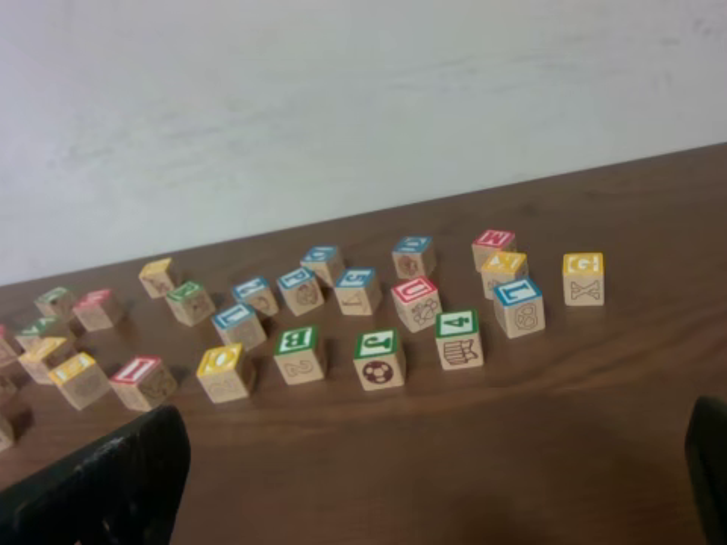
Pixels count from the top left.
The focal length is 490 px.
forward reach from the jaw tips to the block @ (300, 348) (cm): 23.1
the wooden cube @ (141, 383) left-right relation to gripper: left
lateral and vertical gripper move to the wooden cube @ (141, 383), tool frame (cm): left 21.6 and down 15.8
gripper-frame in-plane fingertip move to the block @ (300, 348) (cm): left 9.5 and down 13.1
